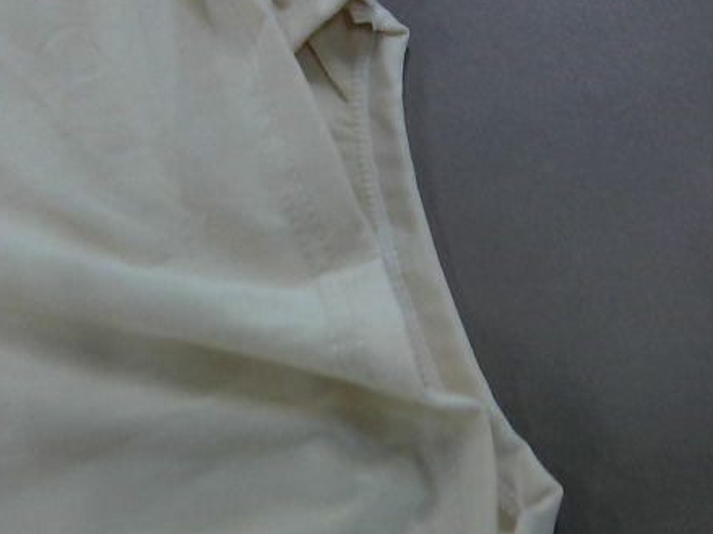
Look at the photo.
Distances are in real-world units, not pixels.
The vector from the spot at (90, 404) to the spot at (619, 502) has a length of 16.1 cm.
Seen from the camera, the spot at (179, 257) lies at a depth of 24.7 cm.
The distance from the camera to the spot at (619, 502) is 21.0 cm.
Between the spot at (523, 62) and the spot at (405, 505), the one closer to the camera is the spot at (405, 505).
